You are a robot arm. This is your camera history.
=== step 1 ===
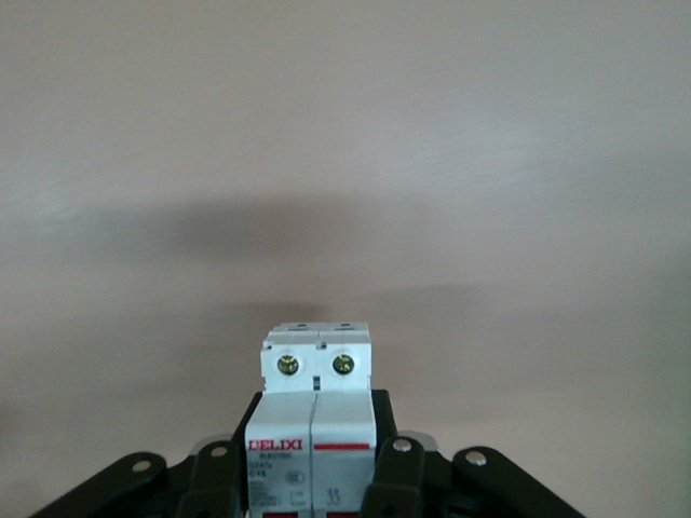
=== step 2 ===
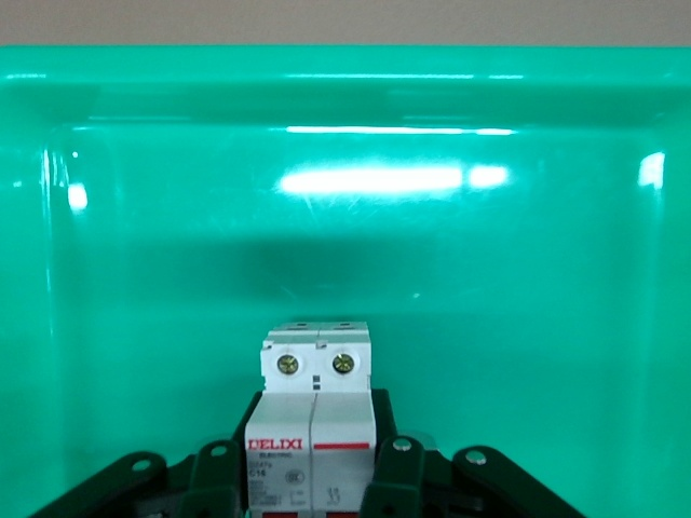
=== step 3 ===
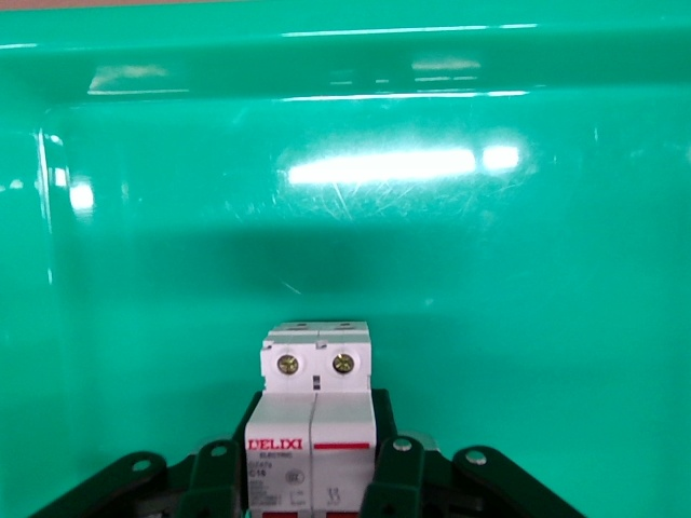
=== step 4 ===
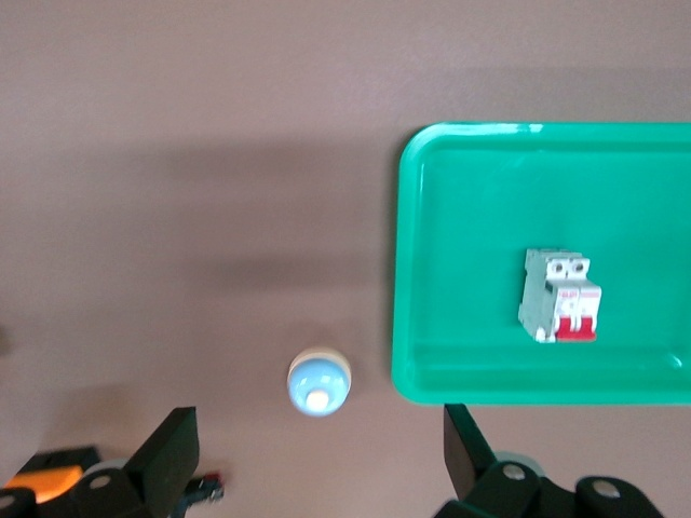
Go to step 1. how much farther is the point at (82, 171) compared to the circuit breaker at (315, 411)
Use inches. about 3.6 inches
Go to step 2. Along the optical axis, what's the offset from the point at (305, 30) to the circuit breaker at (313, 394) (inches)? about -1.9 inches
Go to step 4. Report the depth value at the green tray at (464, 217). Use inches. about 15.0 inches
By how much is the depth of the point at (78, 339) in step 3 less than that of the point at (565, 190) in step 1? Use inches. 1.3 inches
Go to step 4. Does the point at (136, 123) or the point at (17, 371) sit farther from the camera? the point at (17, 371)
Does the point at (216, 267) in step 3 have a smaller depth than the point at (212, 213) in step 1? yes
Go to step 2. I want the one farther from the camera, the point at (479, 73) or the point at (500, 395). the point at (500, 395)
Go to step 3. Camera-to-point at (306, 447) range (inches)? about 4.6 inches
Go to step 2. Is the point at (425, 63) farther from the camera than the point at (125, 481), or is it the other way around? the point at (425, 63)
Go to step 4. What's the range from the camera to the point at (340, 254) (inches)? about 15.4 inches
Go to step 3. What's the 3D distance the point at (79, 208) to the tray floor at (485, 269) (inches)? about 6.8 inches
